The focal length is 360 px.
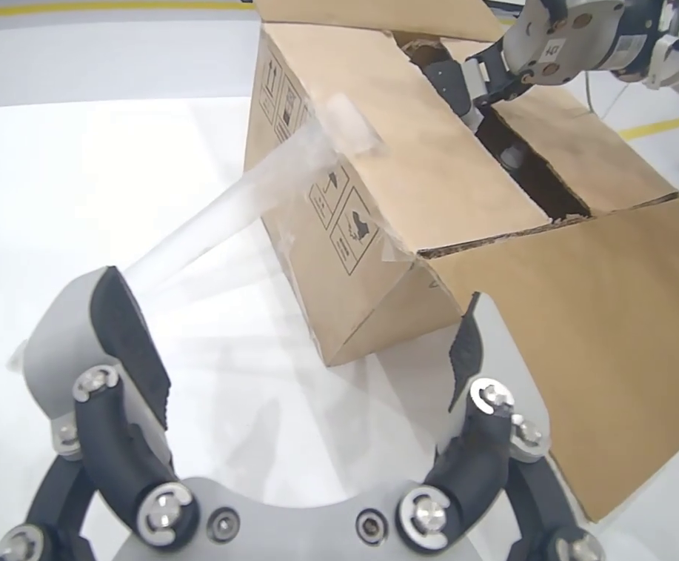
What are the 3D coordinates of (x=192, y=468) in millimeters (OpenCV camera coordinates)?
(-100, 129, 229)

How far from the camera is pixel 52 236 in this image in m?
0.28

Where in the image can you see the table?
(0,182)

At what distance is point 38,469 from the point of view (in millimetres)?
198

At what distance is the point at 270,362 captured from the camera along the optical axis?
0.941 ft

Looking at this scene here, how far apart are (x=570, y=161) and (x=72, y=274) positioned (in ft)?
1.40

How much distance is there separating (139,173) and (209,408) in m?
0.26

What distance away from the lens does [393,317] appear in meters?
0.25

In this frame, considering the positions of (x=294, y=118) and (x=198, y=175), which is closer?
(x=294, y=118)

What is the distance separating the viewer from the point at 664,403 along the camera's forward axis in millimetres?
167

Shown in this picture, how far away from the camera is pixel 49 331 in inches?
2.87

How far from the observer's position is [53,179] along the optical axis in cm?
31.1

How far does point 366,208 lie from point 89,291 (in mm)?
143

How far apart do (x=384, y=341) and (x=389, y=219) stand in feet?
0.46

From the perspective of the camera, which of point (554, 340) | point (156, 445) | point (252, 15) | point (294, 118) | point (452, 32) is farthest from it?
point (252, 15)

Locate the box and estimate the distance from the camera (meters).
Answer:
[383,127], 0.230 meters

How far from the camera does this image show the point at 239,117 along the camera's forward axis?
1.459 ft

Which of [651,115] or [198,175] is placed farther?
[651,115]

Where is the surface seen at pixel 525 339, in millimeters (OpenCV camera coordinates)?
(81, 26, 164)
